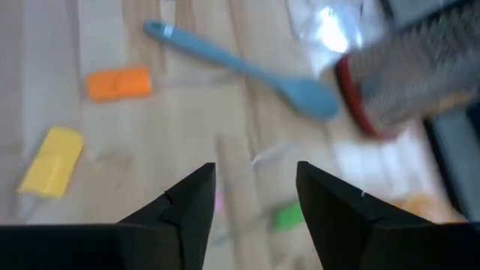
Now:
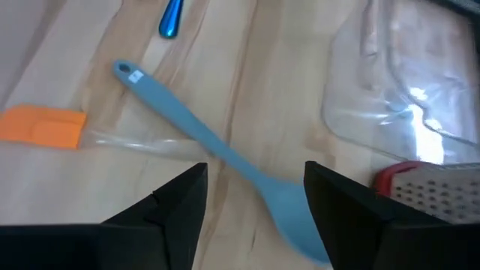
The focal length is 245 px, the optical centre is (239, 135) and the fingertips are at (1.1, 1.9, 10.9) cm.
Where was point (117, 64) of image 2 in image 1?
[149, 24]
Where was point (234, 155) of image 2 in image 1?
[250, 65]
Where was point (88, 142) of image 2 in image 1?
[155, 86]
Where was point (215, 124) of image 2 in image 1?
[229, 46]
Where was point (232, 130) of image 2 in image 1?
[242, 50]
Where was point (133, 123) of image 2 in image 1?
[177, 65]
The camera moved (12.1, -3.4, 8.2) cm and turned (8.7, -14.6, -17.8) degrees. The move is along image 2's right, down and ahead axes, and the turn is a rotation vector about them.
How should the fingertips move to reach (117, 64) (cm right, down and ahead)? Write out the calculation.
In image 1: (149, 24)
Lens distortion: small
With the camera's turn undone = (149, 24) rotated by (-8.7, 14.6, 17.8) degrees = (246, 59)
Shift in x = 246 − 117 = 129 px
Pixels from centre = 246 − 239 = 7 px
Depth = (focal length × move right − pixels from centre × move ahead) ÷ shift = (245 × 12.1 − 7 × 8.2) ÷ 129 = (2964.5 − 57.4) ÷ 129 = 2907.1 ÷ 129 = 22.5 cm
Right of the camera ≈ -11.4 cm
Down from the camera ≈ -6.6 cm
Offset = (right, down, depth) − fingertips = (-11.4, -6.6, 22.5) − (1.1, 1.9, 10.9) = (-12.5, -8.5, 11.6) cm
Would the fingertips close on that exact spot? no
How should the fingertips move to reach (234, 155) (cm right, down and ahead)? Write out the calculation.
In image 1: (250, 65)
Lens distortion: small
With the camera's turn undone = (250, 65) rotated by (-8.7, 14.6, 17.8) degrees = (329, 117)
Shift in x = 329 − 234 = 95 px
Pixels from centre = 329 − 239 = 90 px
Depth = (focal length × move right − pixels from centre × move ahead) ÷ shift = (245 × 12.1 − 90 × 8.2) ÷ 95 = (2964.5 − 738) ÷ 95 = 2226.5 ÷ 95 = 23.4 cm
Right of the camera = (x − centre x) × depth ÷ focal length = (234 − 239) × 23.4 ÷ 245 = -0.5 cm
Down from the camera = (y − centre y) × depth ÷ focal length = (155 − 135) × 23.4 ÷ 245 = 1.9 cm
Offset = (right, down, depth) − fingertips = (-0.5, 1.9, 23.4) − (1.1, 1.9, 10.9) = (-1.6, 0.0, 12.5) cm
Would the fingertips close on that exact spot? no
